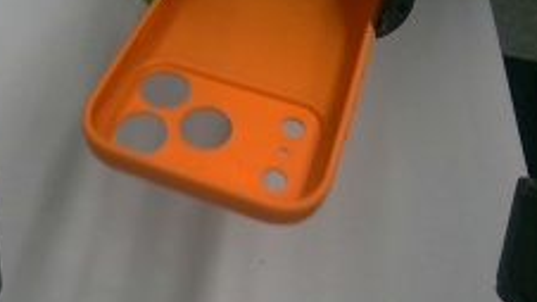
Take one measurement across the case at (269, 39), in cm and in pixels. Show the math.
True span ≈ 7.5 cm
Opposite edges: (155, 1), (365, 71)
Span in pixels = √((365 - 155)² + (71 - 1)²) = 221 px
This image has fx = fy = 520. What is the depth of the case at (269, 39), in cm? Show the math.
Distance from the camera = focal length × true span / span in pixels = 520 × 7.5 / 221 = 17.6 cm
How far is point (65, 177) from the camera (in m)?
0.25
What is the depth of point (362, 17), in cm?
18.5
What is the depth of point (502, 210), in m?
0.25
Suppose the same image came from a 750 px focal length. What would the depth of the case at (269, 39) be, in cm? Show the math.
Distance from the camera = focal length × true span / span in pixels = 750 × 7.5 / 221 = 25.5 cm
